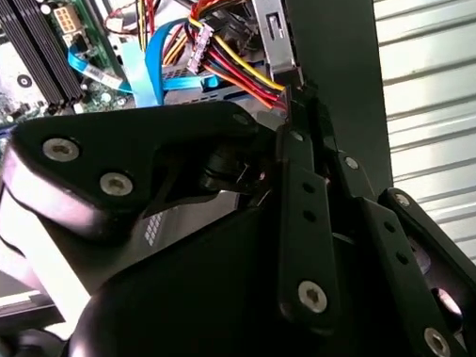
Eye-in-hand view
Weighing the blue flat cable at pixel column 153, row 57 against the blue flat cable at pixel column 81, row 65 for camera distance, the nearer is the blue flat cable at pixel column 153, row 57.
